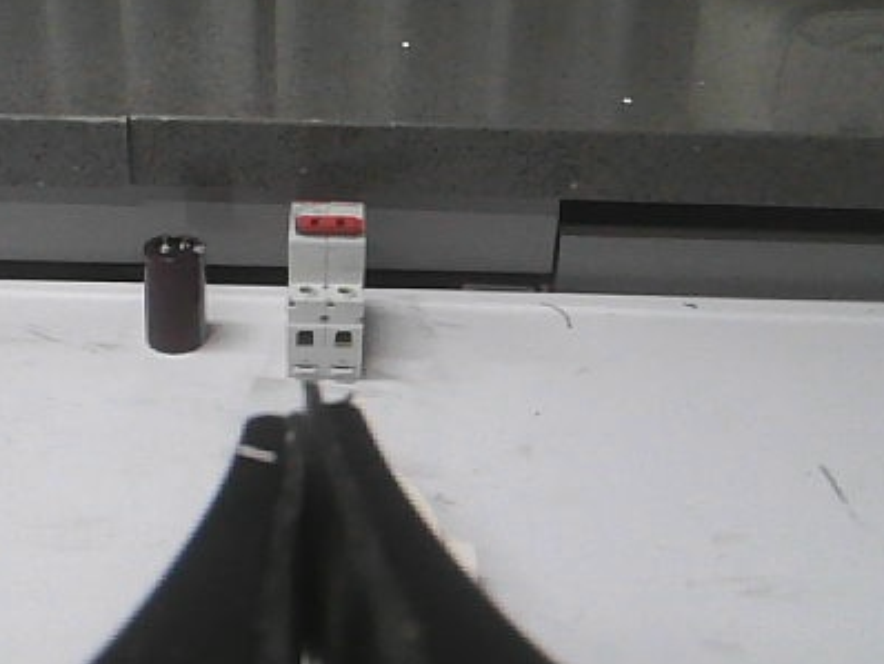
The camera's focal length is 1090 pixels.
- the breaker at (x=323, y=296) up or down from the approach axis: down
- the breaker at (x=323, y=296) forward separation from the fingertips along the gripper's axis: 35.0 centimeters
